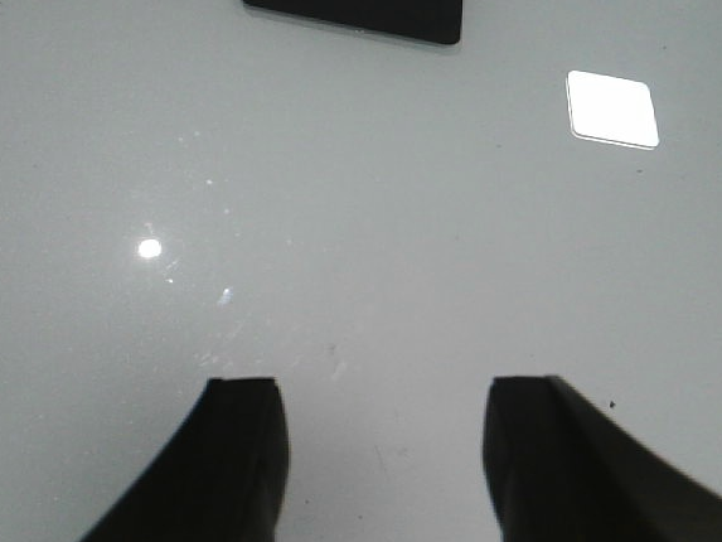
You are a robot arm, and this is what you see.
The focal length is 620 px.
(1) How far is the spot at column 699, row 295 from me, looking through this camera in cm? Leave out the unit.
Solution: 37.3
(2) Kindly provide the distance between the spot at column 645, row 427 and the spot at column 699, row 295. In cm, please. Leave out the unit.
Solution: 9.9
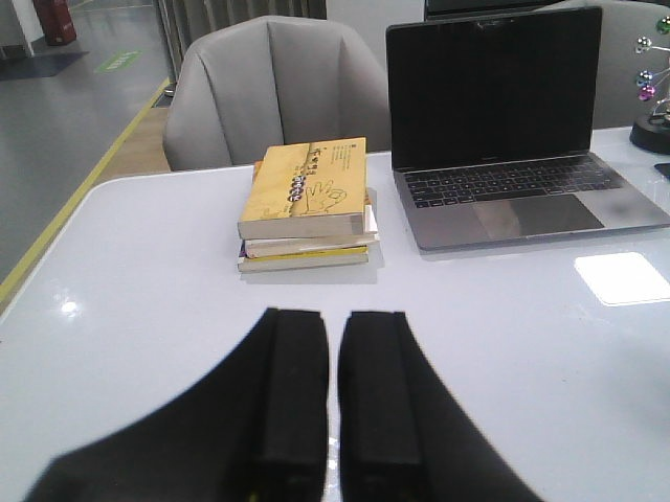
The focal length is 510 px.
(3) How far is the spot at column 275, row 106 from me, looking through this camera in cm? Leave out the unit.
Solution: 110.4
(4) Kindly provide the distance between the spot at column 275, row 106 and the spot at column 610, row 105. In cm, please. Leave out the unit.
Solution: 68.0
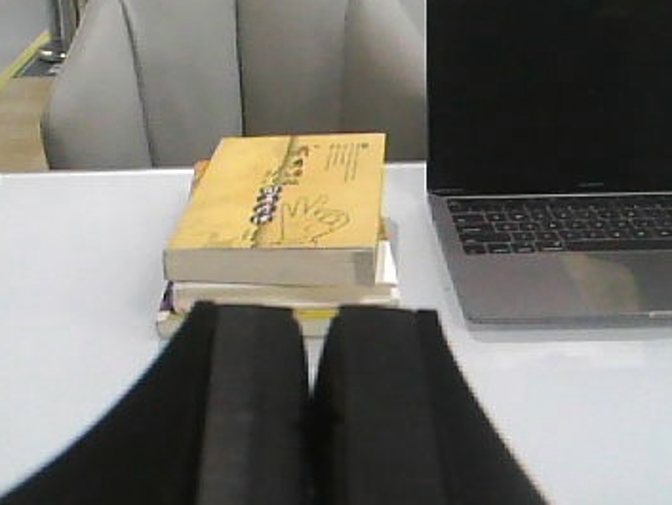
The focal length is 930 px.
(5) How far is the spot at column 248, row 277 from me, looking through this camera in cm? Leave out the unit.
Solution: 64.1
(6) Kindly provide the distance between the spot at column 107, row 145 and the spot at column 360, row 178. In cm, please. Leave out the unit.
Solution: 46.2
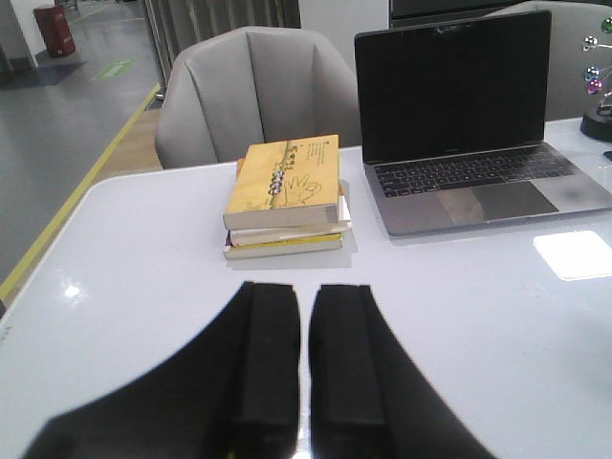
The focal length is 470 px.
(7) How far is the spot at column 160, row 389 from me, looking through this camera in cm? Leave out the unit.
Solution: 7.3
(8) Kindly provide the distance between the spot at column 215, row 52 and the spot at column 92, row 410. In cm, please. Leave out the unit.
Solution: 108.4
